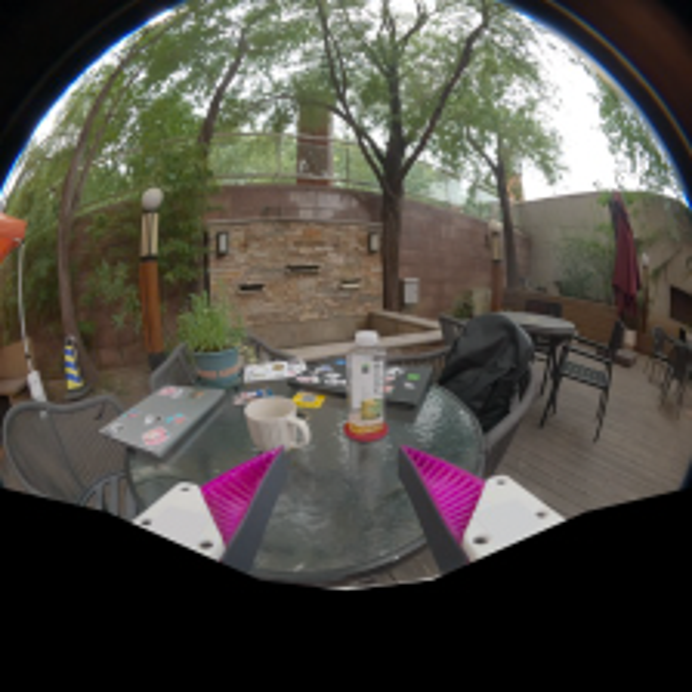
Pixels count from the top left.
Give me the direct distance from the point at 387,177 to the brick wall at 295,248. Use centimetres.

About 188.3 centimetres apart.

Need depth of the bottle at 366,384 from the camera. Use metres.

Looks like 0.526 metres.

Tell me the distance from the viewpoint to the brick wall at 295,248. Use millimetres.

Close to 3474 millimetres.

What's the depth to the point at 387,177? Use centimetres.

It's roughly 361.7 centimetres from the lens.

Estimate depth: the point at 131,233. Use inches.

80.5 inches or so.

